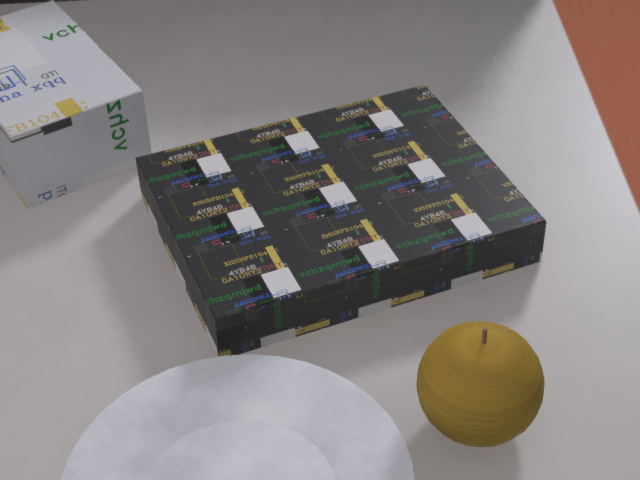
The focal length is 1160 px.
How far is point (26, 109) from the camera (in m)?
0.80
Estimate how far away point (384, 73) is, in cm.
93.9
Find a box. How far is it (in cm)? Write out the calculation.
Pixel: (334, 217)
Endpoints: (172, 260), (493, 162)
Size in the image = sqrt((493 - 172)^2 + (260 - 162)^2) = 336 px
True size: about 22.5 cm
Depth = focal length * true size / size in the image = 1160 * 22.5 / 336 = 77.7 cm
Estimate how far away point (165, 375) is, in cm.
67.1
